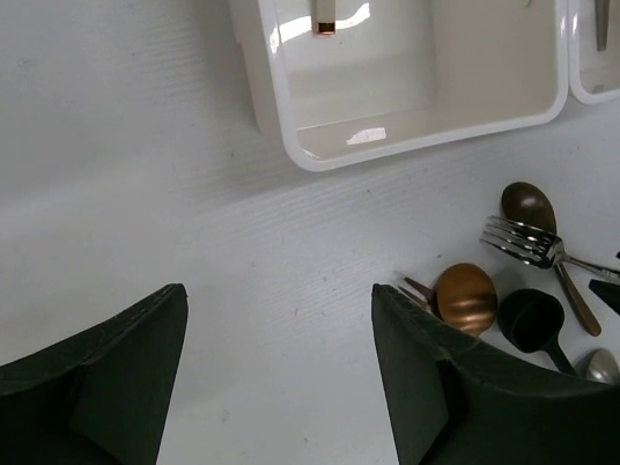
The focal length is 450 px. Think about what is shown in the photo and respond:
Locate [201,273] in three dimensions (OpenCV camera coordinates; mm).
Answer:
(-66, 25, 275)

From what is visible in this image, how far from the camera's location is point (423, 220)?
0.317 meters

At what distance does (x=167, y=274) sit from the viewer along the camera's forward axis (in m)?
0.269

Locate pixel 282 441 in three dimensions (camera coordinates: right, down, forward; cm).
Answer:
(-1.9, 14.8, 31.5)

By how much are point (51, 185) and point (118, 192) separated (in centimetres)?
3.5

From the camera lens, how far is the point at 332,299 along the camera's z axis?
306 mm

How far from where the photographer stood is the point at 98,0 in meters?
0.231

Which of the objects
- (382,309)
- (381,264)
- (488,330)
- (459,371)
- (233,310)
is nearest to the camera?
(459,371)

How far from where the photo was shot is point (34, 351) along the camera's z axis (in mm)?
252

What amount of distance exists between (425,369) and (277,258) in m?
0.204

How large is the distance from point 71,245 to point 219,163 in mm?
96

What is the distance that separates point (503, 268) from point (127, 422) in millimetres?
313

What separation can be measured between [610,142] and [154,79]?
1.095 feet

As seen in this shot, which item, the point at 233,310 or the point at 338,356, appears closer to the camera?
the point at 233,310

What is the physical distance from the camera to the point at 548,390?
0.062 m

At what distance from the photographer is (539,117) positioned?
21.9 centimetres

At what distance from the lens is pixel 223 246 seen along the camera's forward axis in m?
0.276

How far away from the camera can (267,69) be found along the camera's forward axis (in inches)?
7.16

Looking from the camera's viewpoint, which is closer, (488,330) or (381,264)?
(381,264)

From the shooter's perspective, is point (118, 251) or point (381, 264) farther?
point (381, 264)

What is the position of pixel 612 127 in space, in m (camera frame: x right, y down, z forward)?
(0.230, -0.080, 0.352)

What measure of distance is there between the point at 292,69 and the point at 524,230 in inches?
7.97

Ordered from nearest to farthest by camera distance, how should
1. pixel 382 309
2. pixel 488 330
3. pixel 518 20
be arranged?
pixel 382 309 < pixel 518 20 < pixel 488 330
